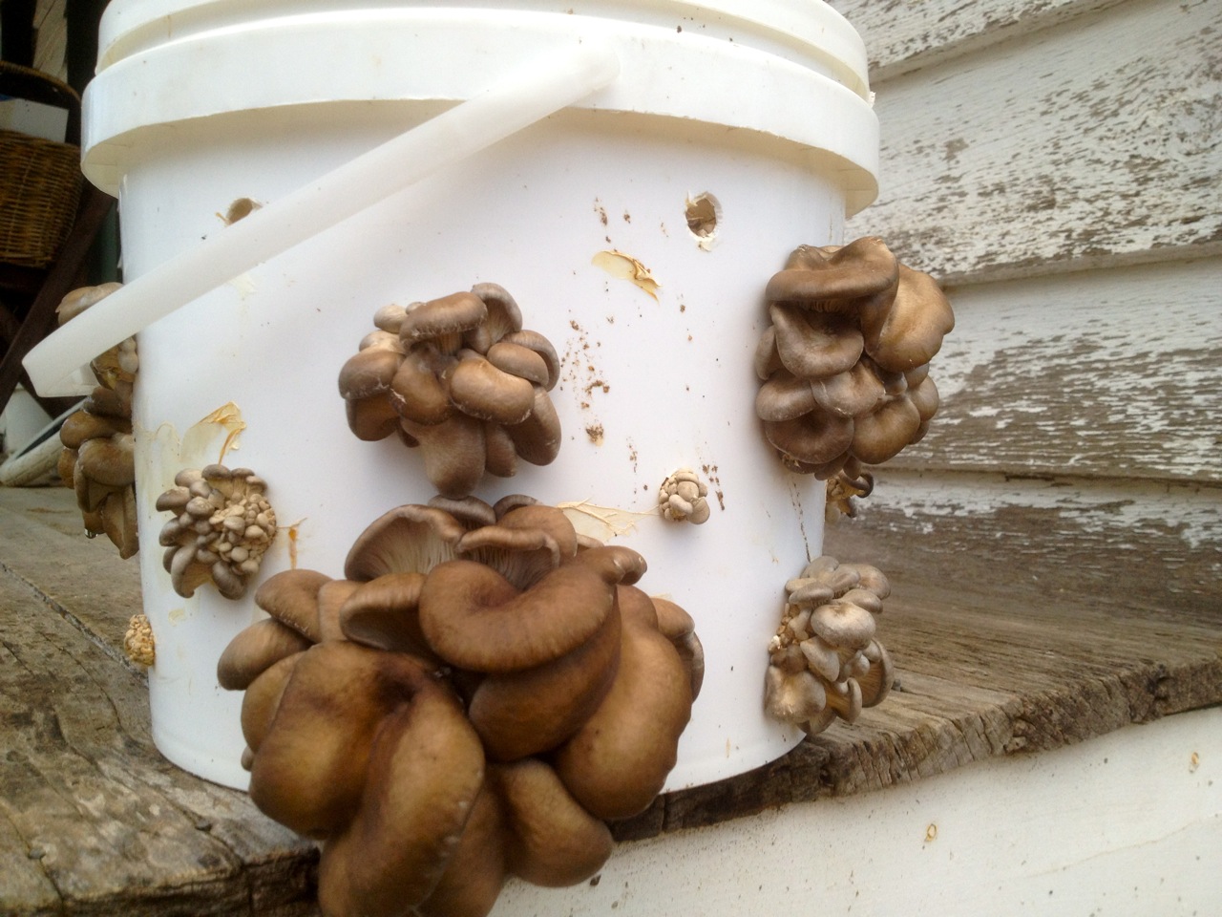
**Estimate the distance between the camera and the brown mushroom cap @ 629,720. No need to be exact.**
Approx. 362 mm.

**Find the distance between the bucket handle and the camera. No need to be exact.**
Approx. 386 mm.

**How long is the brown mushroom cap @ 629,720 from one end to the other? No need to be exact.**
Approx. 66 mm.

